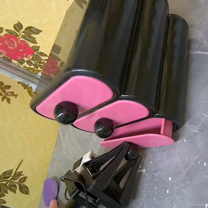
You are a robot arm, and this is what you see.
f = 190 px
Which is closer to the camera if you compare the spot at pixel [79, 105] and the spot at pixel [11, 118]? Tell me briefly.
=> The spot at pixel [79, 105], by the look of it.
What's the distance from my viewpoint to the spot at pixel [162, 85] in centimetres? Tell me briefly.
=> The camera is 27.8 cm from the spot at pixel [162, 85].
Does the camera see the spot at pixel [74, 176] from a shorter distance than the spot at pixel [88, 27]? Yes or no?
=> No
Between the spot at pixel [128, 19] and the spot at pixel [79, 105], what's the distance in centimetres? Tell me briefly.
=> About 12.9 cm, straight-line.
